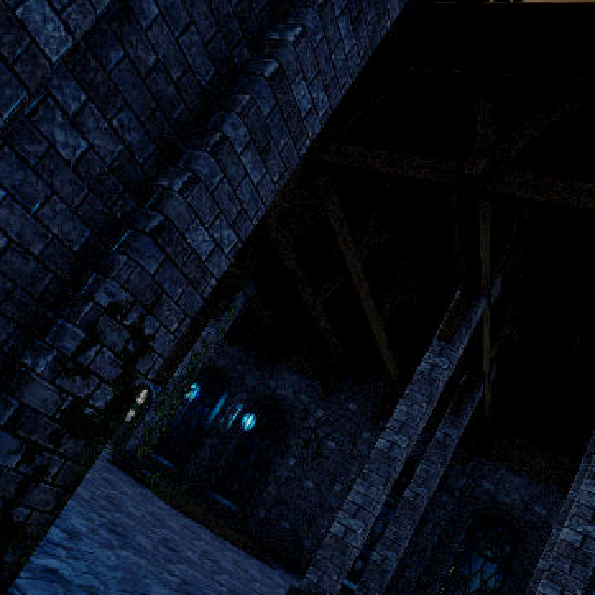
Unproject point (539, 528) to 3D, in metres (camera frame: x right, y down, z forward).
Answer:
(6.62, 6.41, 14.36)

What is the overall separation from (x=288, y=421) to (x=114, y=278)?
15378 millimetres

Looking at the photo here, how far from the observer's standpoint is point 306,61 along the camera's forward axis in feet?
14.1

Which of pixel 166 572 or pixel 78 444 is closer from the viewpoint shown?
pixel 78 444

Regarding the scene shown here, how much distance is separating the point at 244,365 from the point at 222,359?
1.04 m

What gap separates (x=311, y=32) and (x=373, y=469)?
6954 millimetres

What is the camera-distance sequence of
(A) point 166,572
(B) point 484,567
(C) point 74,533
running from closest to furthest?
(C) point 74,533
(A) point 166,572
(B) point 484,567

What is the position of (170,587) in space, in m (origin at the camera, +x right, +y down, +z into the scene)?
(-1.51, 3.44, 5.84)

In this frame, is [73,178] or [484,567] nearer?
[73,178]

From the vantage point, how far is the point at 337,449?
17231 millimetres

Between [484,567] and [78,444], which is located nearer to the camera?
[78,444]

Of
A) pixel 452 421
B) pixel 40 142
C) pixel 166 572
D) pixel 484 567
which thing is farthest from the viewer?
pixel 484 567

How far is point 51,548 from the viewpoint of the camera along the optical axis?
15.6 ft

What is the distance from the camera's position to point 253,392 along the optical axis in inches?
763

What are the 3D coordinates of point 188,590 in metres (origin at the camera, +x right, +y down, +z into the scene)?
(-1.37, 3.68, 6.18)

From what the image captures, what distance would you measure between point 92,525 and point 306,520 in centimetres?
1104

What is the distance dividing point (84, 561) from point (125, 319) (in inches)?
121

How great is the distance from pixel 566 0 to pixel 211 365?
52.2 feet

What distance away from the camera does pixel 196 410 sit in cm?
2018

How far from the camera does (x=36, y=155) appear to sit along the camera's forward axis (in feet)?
9.75

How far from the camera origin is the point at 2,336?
3.06m

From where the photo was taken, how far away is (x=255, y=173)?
4.16 metres

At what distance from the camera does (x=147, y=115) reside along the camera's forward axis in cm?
353
